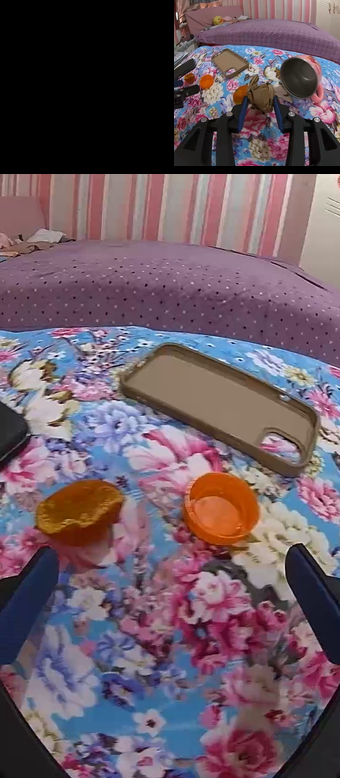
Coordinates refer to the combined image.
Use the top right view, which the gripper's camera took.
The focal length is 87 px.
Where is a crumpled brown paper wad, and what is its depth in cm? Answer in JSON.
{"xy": [261, 95], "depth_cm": 10.8}
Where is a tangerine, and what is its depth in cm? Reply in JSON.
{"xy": [240, 94], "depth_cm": 14.5}
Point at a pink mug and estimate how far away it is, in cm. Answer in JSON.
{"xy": [301, 78], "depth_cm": 16.5}
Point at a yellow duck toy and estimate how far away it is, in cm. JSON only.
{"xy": [218, 20], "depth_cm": 138.3}
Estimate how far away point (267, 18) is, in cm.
228.3
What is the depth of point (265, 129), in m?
0.114
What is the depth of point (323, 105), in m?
0.129
